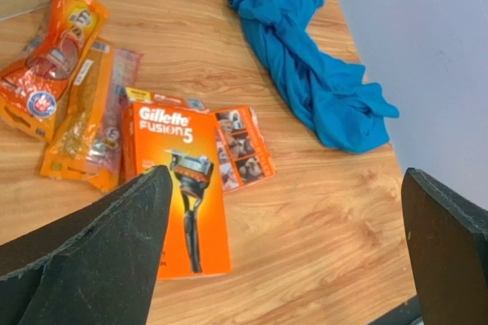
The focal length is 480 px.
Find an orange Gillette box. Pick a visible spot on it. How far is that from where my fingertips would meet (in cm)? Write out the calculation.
Where the fingertips would meet: pixel (286, 179), depth ≈ 14.9 cm
Orange Gillette box: pixel (168, 122), depth ≈ 51.0 cm
Forward = object depth - fingertip depth = 51.0 - 14.9 = 36.1 cm
Right of the fingertips ≈ -12.7 cm
Down from the fingertips ≈ -1.5 cm
Distance = sqrt(forward^2 + right^2 + down^2) = sqrt(36.1^2 + (-12.7)^2 + (-1.5)^2) = 38.3 cm
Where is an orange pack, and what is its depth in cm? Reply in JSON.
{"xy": [23, 92], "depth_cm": 43.6}
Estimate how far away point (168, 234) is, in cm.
45.9
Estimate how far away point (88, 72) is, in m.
0.501
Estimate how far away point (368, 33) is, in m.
1.005
